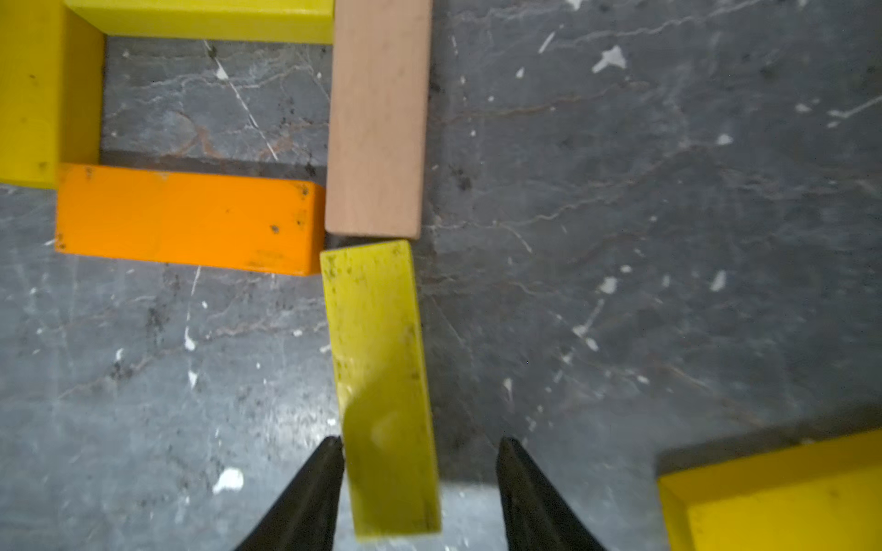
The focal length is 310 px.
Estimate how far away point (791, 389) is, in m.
0.11
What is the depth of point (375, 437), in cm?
9.8
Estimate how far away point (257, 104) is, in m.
0.11
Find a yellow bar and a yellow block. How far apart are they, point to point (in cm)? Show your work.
Yellow bar: pixel (218, 19), depth ≈ 10.0 cm
Yellow block: pixel (365, 274), depth ≈ 9.7 cm
Gap across the image ≈ 9.1 cm
Depth gap = 10.0 − 9.7 = 0.3 cm
Straight-line distance = √(gap across the image² + depth gap²) = √(9.1² + 0.3²) = 9.1 cm
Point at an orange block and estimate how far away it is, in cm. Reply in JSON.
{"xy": [237, 222], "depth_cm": 9.8}
